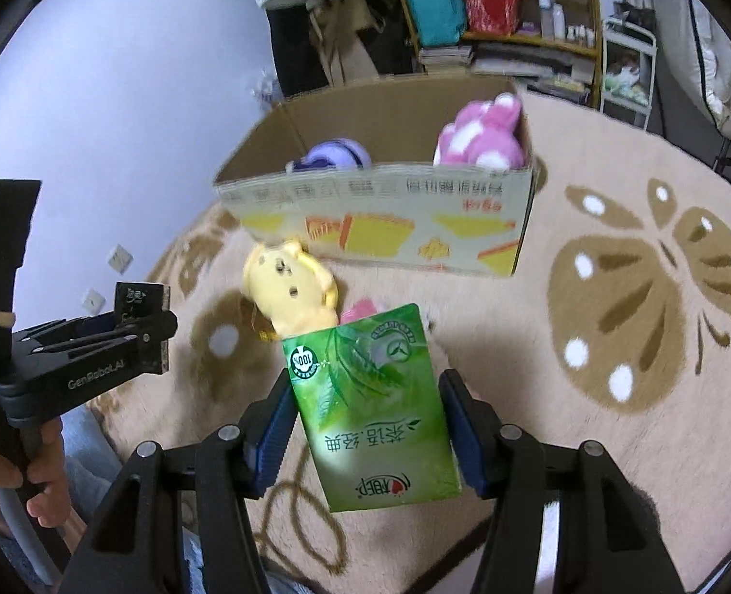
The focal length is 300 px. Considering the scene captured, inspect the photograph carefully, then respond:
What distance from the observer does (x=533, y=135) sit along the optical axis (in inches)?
11.78

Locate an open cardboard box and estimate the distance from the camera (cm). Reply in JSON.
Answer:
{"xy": [385, 220], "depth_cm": 20.3}

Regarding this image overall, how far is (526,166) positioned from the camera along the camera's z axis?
143 mm

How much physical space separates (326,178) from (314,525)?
0.24 metres

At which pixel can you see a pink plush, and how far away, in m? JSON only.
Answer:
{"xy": [482, 134], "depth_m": 0.163}

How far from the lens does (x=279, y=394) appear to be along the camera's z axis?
0.308ft

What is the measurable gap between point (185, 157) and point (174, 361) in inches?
40.25

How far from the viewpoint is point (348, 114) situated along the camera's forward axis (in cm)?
27.0

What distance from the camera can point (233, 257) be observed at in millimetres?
333

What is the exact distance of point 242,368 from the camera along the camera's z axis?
24.9 cm

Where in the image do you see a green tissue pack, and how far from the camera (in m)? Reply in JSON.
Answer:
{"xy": [376, 413], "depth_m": 0.093}

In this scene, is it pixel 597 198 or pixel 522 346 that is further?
pixel 597 198

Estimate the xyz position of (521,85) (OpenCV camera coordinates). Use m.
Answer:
(0.567, -0.776, 0.771)

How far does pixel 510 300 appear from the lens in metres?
0.21

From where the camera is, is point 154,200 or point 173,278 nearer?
point 173,278

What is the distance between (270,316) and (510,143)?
0.710 ft

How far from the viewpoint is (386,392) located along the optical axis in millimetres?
94

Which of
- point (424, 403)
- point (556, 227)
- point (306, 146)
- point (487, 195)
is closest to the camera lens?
point (424, 403)

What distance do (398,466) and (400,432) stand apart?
1.2 cm

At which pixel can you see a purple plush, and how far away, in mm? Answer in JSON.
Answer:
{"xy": [332, 155], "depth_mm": 270}

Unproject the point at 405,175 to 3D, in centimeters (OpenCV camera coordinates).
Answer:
(2.2, -6.9, 15.8)
